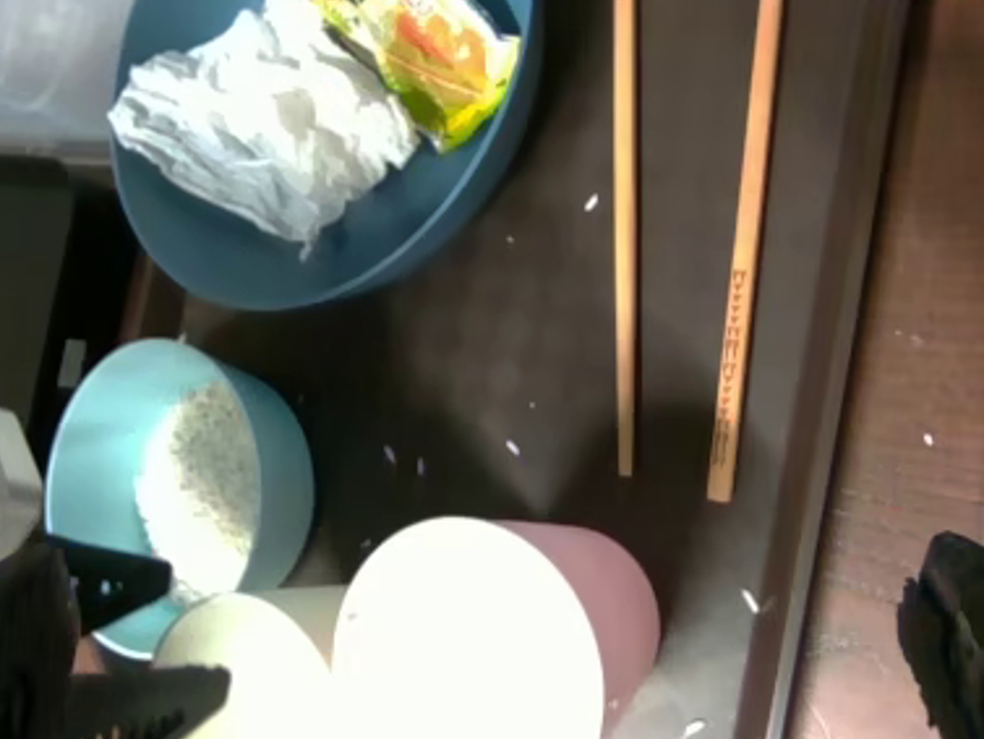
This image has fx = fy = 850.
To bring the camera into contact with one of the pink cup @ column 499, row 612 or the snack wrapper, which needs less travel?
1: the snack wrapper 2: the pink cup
2
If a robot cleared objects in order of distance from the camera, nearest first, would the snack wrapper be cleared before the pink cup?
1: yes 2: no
2
